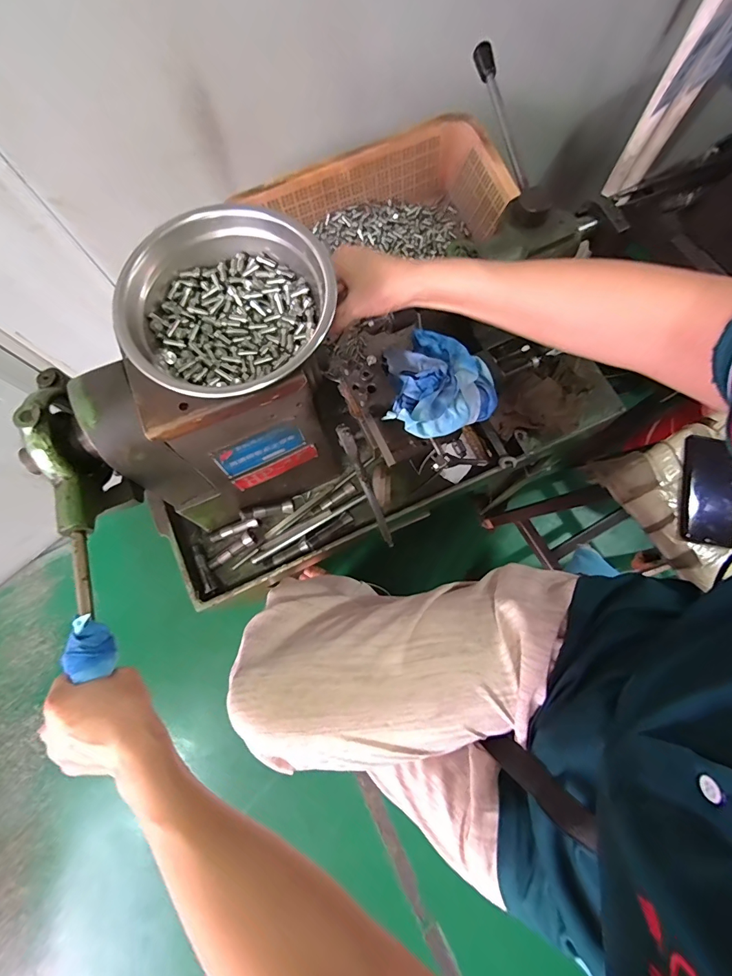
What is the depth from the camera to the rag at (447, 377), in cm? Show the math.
Edge pixels: (394, 383), (495, 384)
Physical size parallel to the image plane ≈ 10.3 cm
Size in pixels = √((495 − 394)² + (384 − 383)²) = 101 px
Focal length ≈ 410 px
Distance = focal length × physical size ÷ size in pixels = 410 × 10.3 ÷ 101 = 41.8 cm
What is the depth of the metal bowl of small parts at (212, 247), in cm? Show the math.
Edge pixels: (112, 301), (337, 301)
Physical size parallel to the image plane ≈ 19.0 cm
Size in pixels = 337 − 112 = 225 px
Distance = focal length × physical size ÷ size in pixels = 410 × 19.0 ÷ 225 = 34.6 cm
